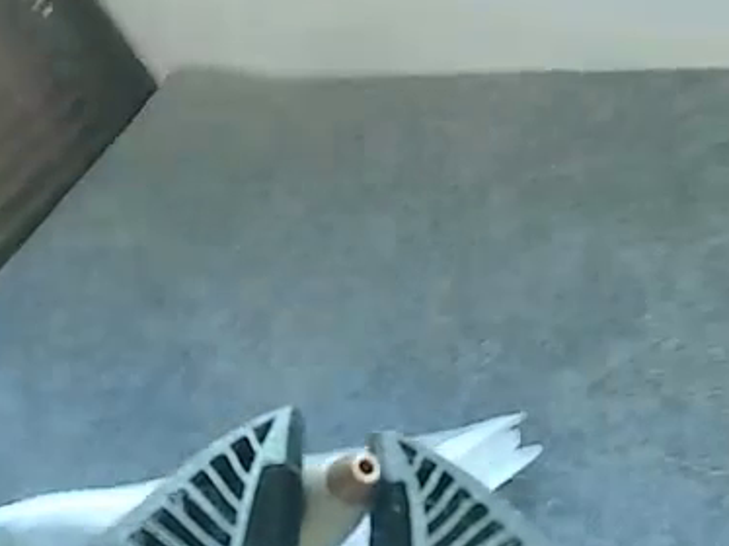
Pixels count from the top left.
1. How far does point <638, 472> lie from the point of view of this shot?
0.339 metres
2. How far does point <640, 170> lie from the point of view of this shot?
0.443 metres
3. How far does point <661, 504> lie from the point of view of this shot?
0.327 metres
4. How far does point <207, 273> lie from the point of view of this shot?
0.538 metres
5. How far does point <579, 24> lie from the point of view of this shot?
0.494 metres
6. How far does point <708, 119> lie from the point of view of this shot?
0.446 metres
